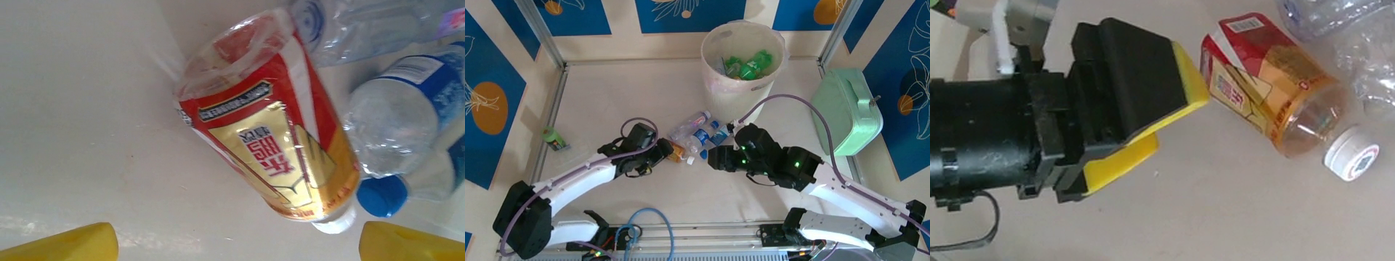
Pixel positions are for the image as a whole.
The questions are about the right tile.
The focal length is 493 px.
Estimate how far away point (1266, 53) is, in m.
0.307
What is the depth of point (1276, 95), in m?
0.296
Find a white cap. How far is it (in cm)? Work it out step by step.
Location: (1353, 153)
Opposite edges: (1333, 172), (1369, 136)
Span in the image = √((1369 − 1333)² + (172 − 136)²) = 51 px
True span ≈ 3.0 cm
Depth = focal length × true span ÷ span in the image = 493 × 3.0 ÷ 51 = 29.0 cm
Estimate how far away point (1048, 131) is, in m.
0.223
